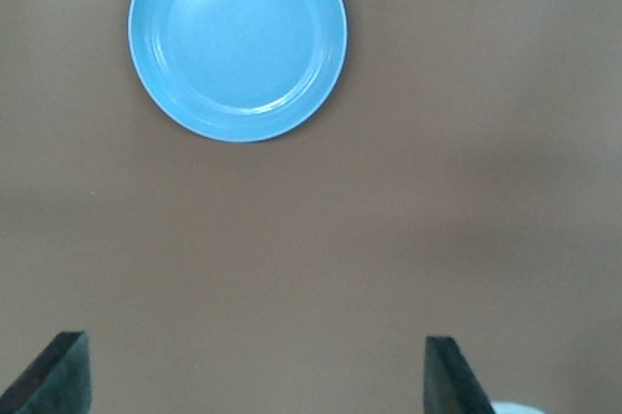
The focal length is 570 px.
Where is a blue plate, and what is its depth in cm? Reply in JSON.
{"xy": [239, 33], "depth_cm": 53.3}
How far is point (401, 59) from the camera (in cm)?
53.9
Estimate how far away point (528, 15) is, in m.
0.527
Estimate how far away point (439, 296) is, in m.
0.587
